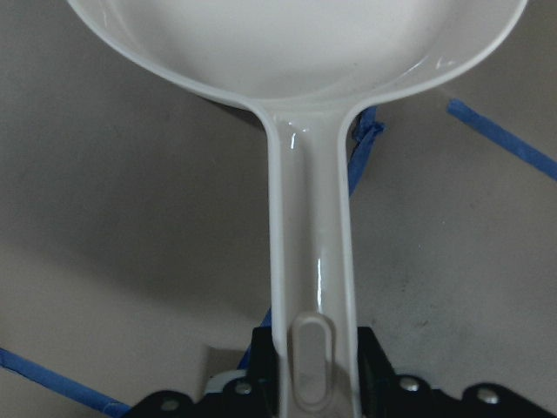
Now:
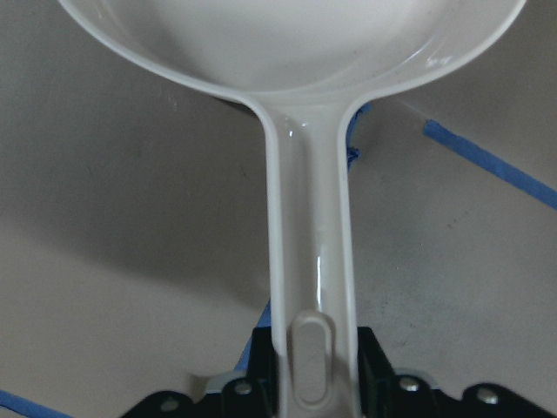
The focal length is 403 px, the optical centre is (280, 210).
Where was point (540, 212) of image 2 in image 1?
out of view
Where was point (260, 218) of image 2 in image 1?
hidden
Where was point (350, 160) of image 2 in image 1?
[374, 135]
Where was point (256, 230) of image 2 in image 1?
hidden
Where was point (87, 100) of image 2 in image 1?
[118, 64]
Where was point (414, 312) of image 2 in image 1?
[434, 292]
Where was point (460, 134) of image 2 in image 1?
[483, 114]
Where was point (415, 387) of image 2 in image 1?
on the gripper
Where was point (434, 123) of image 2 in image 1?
[458, 102]
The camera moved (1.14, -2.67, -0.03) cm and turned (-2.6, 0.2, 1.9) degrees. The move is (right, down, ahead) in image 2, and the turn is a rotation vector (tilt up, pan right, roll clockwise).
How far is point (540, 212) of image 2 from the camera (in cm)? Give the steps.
Match in image 1: out of view, so can't triangulate
Depth ≈ 24.6 cm
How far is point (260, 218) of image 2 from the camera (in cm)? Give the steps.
Match in image 1: hidden, so can't triangulate
Depth ≈ 22.6 cm
